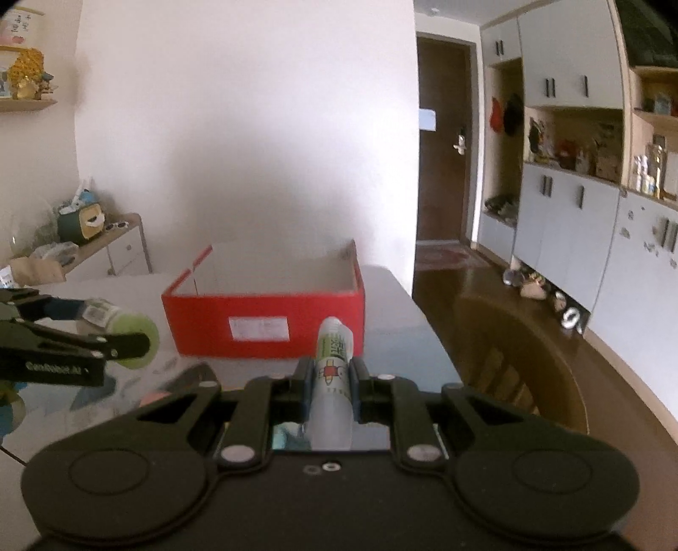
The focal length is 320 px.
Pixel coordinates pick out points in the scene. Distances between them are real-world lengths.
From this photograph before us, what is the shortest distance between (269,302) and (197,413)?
0.315 meters

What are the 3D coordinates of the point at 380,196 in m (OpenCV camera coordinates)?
(0.207, -0.402, 1.305)

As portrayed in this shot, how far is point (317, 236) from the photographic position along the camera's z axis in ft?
4.480

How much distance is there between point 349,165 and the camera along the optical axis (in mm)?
1239

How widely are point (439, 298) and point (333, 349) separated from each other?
2.068 metres

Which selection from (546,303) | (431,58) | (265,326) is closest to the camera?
(265,326)

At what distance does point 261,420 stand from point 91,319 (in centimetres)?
22.8

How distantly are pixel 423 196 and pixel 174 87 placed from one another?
7.526 feet

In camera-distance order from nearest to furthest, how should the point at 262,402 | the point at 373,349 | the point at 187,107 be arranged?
the point at 262,402
the point at 373,349
the point at 187,107

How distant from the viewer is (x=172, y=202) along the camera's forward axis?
123.5 centimetres

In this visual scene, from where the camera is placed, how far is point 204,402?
7.8 centimetres

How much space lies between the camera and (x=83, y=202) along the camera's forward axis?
0.978 m

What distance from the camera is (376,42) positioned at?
100.2 centimetres

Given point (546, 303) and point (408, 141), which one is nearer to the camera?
point (408, 141)

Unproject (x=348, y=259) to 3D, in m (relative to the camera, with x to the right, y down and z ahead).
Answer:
(0.029, -0.056, 0.571)

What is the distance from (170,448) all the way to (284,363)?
378mm

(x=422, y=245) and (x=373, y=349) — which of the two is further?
(x=422, y=245)

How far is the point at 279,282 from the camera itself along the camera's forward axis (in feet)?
1.955

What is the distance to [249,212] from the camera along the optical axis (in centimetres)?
129.2

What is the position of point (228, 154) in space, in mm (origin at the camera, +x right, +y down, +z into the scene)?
(-426, -560, 1173)

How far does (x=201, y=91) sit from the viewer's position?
103.7 cm

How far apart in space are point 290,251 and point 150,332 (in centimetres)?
36.8

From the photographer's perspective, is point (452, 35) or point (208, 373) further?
point (452, 35)
